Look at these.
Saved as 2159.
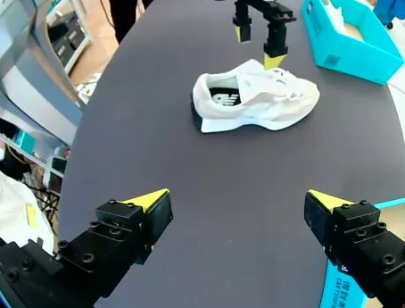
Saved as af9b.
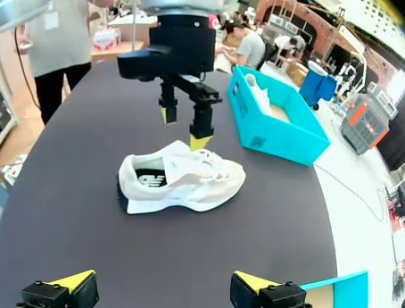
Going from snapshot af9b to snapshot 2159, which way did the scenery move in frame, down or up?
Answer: up
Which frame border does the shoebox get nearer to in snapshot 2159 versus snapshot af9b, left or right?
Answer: right
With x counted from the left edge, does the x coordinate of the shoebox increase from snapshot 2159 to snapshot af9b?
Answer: no
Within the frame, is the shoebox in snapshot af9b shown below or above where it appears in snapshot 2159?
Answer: below
